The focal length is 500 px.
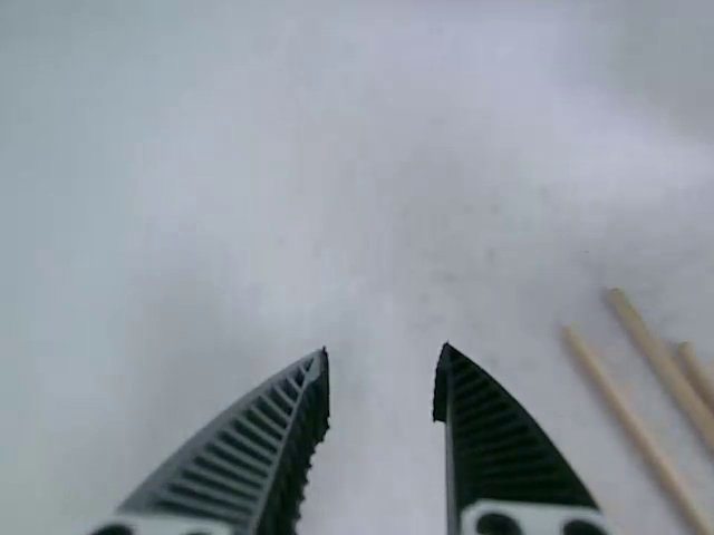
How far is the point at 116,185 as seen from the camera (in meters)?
0.28

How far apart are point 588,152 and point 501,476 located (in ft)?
0.62

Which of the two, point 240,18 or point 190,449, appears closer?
point 190,449

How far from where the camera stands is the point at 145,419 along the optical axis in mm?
212

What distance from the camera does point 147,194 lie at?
0.895 ft

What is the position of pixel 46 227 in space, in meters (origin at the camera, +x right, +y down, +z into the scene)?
(-0.170, -0.022, 0.276)

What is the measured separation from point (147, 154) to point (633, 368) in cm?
26.4

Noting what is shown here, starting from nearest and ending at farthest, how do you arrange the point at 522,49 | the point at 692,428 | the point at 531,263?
the point at 692,428 → the point at 531,263 → the point at 522,49

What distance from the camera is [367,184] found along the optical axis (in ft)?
0.81

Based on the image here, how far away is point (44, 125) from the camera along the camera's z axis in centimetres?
32.0

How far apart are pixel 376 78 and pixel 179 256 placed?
14.5 cm

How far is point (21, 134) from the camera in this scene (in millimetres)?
320

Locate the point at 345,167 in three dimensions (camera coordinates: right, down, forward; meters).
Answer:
(-0.007, -0.051, 0.256)

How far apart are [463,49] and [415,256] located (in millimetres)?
133

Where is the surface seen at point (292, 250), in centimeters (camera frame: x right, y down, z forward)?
(-3.1, -0.9, 23.8)

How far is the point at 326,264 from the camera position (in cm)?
23.1

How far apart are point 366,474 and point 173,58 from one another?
281 mm

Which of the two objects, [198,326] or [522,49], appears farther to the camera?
[522,49]

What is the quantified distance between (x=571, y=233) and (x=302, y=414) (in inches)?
6.15

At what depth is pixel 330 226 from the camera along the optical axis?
0.24 meters

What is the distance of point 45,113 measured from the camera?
0.33m

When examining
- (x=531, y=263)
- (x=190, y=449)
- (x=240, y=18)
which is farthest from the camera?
(x=240, y=18)

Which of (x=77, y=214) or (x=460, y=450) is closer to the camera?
(x=460, y=450)
